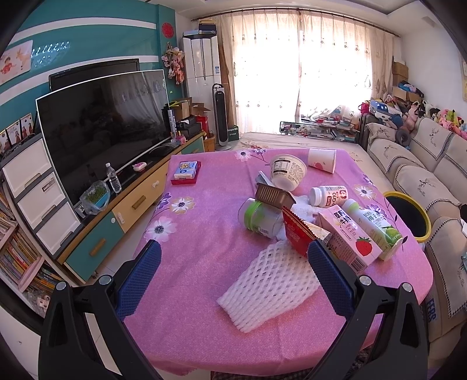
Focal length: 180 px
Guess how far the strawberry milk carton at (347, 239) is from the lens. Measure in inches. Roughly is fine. That's 9 inches.
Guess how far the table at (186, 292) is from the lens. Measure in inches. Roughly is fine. That's 9 inches.
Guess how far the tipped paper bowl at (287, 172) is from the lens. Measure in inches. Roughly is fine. That's 15 inches.
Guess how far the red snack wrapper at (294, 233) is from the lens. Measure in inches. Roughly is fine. That's 8 inches.
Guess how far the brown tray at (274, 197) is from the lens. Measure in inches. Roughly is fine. That's 12 inches.
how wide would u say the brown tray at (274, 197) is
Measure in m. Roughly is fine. Best guess: 0.03 meters.
